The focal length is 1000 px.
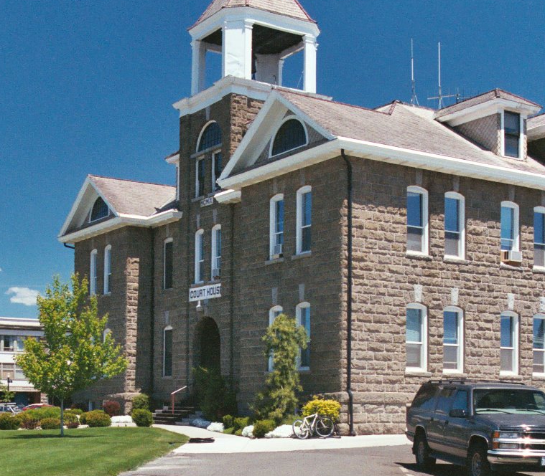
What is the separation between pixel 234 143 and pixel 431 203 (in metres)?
9.19

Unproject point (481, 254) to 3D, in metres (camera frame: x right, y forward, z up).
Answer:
(6.84, 32.89, -0.55)

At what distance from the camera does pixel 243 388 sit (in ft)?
112

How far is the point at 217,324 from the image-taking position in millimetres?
37403

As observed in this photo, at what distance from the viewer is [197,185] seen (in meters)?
40.1

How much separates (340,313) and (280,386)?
2889 millimetres

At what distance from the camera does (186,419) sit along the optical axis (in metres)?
37.2

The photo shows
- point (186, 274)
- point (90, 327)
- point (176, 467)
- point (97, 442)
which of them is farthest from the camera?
point (186, 274)

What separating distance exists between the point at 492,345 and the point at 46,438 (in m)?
14.4

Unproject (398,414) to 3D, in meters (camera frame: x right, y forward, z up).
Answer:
(3.78, 30.12, -5.29)

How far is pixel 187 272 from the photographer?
40.0 meters

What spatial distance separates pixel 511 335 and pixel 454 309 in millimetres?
2713

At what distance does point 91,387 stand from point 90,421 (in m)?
9.91

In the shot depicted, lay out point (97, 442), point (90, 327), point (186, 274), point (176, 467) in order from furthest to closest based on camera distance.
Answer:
point (186, 274) > point (90, 327) > point (97, 442) > point (176, 467)

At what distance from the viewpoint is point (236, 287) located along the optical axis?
36.1 meters

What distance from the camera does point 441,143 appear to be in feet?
110

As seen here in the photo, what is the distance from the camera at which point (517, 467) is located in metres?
17.5

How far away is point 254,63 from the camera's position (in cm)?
4223

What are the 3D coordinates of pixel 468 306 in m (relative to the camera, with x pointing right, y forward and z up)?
(6.30, 32.36, -2.20)

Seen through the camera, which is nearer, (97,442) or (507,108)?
(97,442)

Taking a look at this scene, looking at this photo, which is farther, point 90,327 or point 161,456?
point 90,327

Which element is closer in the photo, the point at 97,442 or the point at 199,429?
the point at 97,442

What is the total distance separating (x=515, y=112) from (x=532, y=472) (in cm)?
1950
